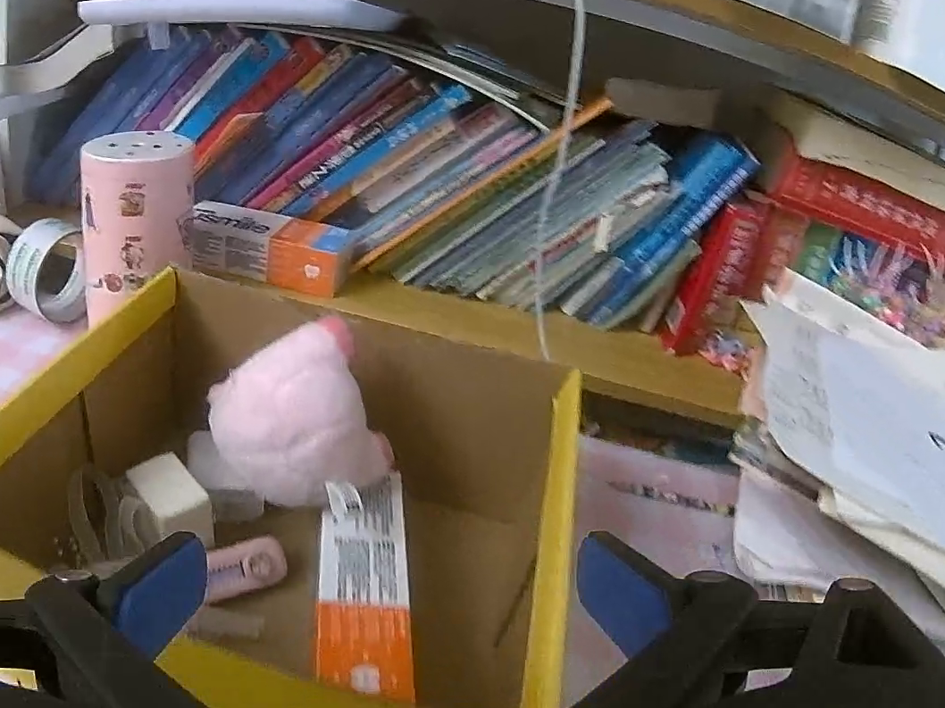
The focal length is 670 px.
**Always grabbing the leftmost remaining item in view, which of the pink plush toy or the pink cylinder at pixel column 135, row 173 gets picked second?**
the pink plush toy

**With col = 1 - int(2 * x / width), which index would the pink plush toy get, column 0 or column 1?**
column 1

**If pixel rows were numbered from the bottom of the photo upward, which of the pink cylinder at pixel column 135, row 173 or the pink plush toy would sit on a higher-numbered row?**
the pink cylinder

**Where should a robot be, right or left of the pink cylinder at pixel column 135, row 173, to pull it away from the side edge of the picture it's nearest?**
right

